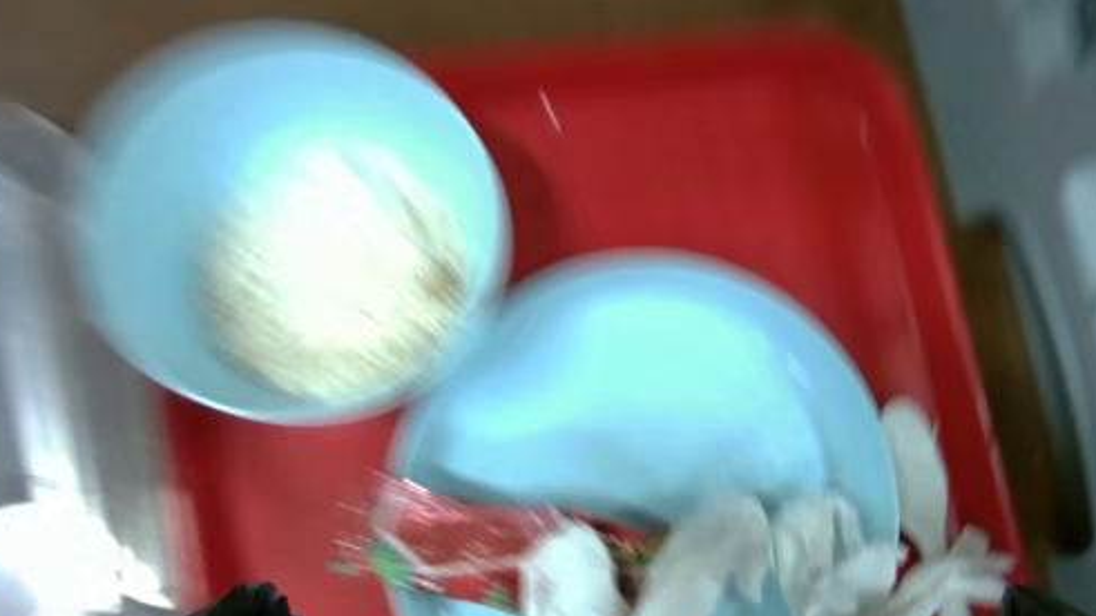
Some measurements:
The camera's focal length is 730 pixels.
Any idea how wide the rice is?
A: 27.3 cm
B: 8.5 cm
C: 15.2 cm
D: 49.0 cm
B
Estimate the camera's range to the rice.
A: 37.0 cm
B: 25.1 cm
B
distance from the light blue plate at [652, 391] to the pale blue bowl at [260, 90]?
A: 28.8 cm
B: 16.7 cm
B
